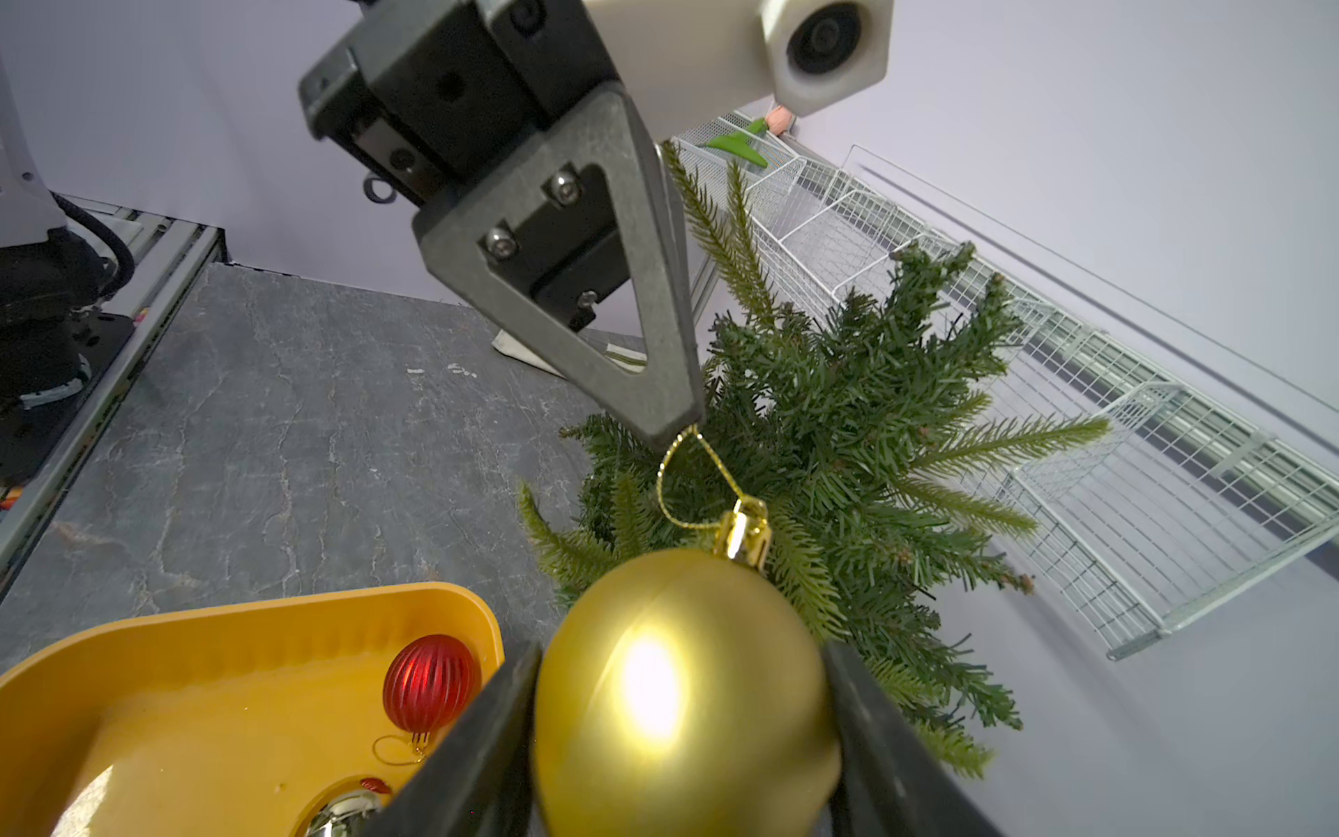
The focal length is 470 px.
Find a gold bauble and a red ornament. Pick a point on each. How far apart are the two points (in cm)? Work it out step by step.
Gold bauble: pixel (685, 727), depth ~ 6.5 cm
Red ornament: pixel (429, 678), depth ~ 31.6 cm
Gap in the image plane ~ 21.0 cm
Depth gap = 31.6 - 6.5 = 25.1 cm
Straight-line distance = sqrt(gap in the image plane**2 + depth gap**2) = sqrt(21.0**2 + 25.1**2) = 32.7 cm
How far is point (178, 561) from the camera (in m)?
0.35
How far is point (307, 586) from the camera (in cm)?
37.3
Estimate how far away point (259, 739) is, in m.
0.30
